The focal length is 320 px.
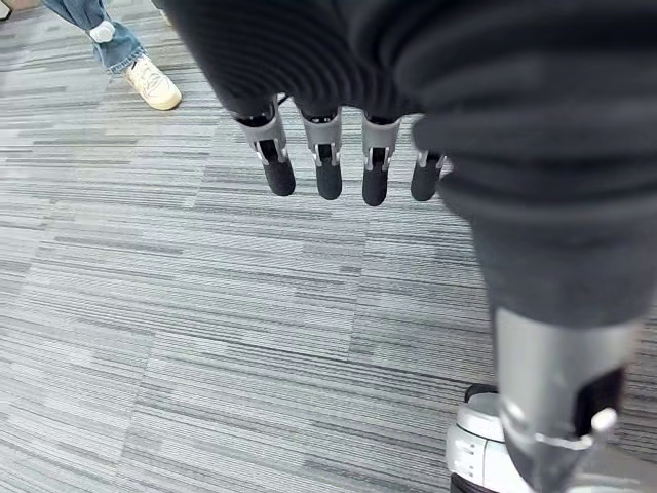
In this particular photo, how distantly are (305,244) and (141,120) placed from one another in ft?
2.019

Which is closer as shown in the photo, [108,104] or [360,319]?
[360,319]

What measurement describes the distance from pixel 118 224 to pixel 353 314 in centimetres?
62.0

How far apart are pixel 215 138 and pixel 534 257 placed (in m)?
0.869

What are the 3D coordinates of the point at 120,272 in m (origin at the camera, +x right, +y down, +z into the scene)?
(-0.492, 0.018, 0.739)

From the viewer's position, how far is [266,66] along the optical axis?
0.075 m

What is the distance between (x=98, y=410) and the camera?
65.0 centimetres

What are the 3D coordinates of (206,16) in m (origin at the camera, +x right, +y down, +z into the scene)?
(-0.026, -0.049, 0.064)

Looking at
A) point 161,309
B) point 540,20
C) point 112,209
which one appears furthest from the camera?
point 112,209

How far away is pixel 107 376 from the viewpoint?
0.667 m

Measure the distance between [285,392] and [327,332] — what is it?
131mm

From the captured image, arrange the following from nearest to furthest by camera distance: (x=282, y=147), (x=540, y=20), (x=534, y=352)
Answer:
1. (x=540, y=20)
2. (x=534, y=352)
3. (x=282, y=147)

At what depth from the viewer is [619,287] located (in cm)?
6.0

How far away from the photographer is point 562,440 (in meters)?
0.083

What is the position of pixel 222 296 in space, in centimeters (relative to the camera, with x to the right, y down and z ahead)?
(-23.5, 6.5, 66.6)

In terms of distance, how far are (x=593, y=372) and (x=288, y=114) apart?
2.678 ft

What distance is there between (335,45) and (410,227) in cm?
57.8

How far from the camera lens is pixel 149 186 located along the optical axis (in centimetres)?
79.6

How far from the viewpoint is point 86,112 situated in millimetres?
928

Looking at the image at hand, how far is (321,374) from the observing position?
1.891 ft

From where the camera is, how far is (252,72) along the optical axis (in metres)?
0.077

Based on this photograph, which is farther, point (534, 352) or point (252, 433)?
point (252, 433)

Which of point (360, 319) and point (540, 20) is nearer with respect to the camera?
point (540, 20)
